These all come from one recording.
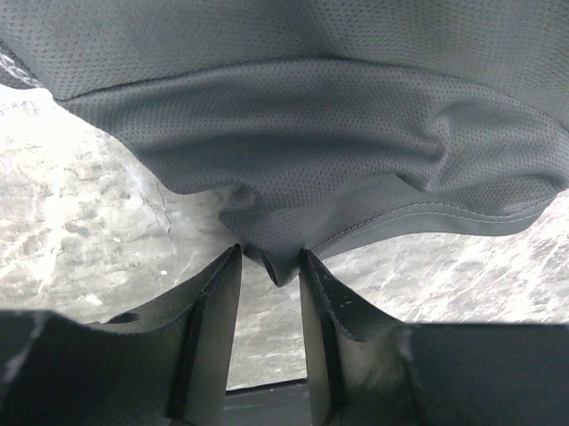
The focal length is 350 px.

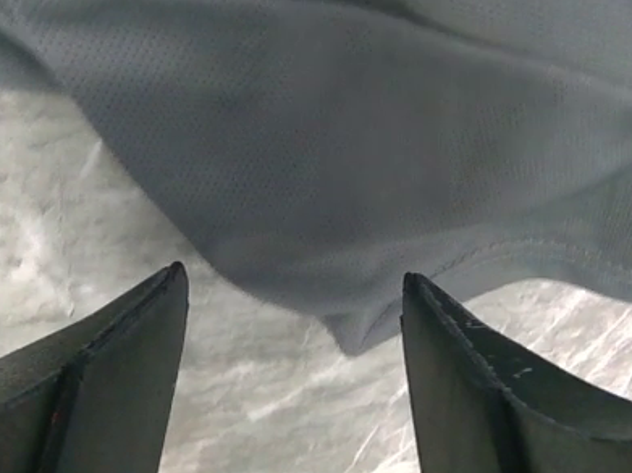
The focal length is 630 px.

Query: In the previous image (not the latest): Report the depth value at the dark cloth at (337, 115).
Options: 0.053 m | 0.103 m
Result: 0.103 m
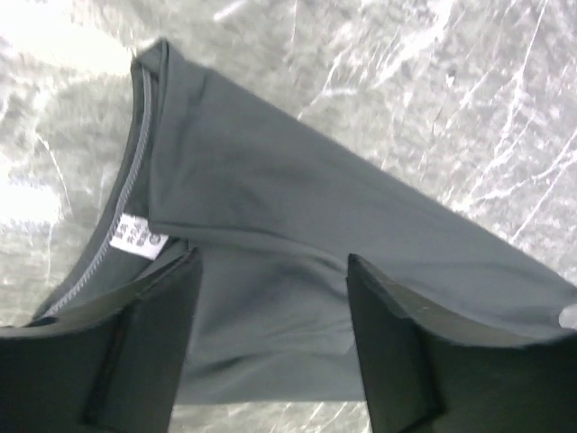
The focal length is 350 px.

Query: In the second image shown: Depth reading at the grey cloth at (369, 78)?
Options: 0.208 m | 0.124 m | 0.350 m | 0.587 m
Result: 0.124 m
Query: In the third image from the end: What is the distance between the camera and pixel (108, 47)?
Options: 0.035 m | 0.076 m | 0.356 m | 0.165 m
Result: 0.076 m
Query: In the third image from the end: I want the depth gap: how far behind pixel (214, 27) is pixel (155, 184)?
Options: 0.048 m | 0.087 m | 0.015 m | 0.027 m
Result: 0.048 m
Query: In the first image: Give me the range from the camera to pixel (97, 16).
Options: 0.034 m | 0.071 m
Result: 0.071 m
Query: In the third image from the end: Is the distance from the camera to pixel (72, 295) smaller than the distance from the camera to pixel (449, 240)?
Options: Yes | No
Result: Yes
